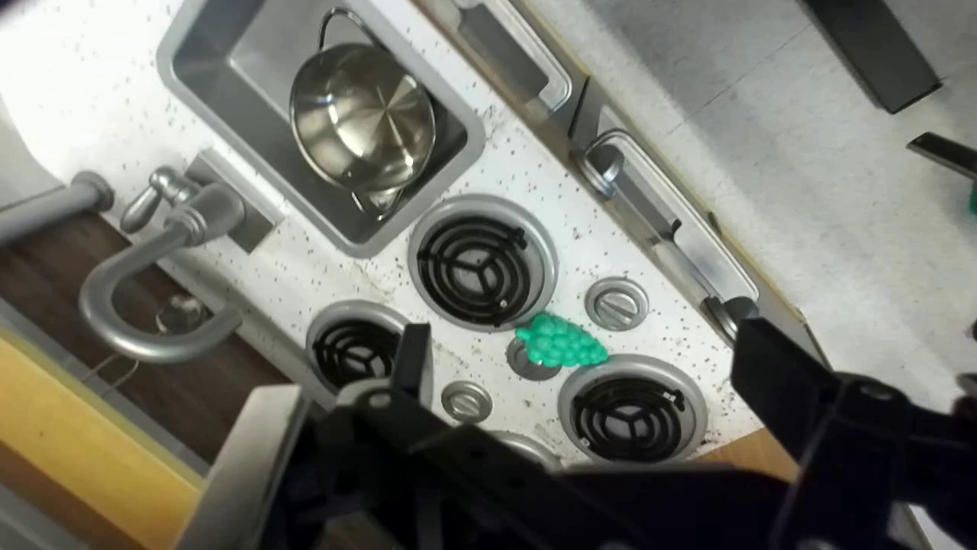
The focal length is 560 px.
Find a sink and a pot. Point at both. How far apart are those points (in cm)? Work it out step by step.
Sink: at (251, 46), depth ≈ 51.8 cm
Pot: at (362, 114), depth ≈ 48.1 cm
Gap in the image plane ≈ 13.3 cm
Depth gap = 51.8 − 48.1 = 3.7 cm
Distance = √(gap in the image plane² + depth gap²) = √(13.3² + 3.7²) = 13.8 cm
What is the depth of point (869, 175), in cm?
96.5
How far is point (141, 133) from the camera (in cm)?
51.7
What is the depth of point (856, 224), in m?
1.006
